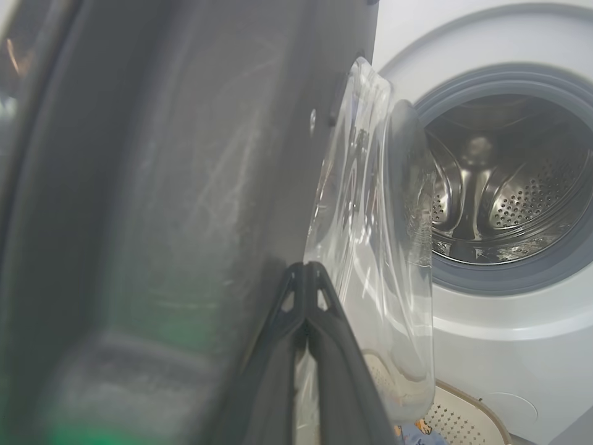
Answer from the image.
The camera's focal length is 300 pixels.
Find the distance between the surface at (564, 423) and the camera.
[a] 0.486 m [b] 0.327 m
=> a
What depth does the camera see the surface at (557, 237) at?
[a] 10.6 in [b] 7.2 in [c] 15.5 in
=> c
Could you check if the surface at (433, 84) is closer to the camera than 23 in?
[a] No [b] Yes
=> b
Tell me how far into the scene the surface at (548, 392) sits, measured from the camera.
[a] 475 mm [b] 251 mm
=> a
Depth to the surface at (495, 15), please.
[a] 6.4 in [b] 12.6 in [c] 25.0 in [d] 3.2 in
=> b
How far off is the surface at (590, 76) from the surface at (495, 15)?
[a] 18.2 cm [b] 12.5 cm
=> b
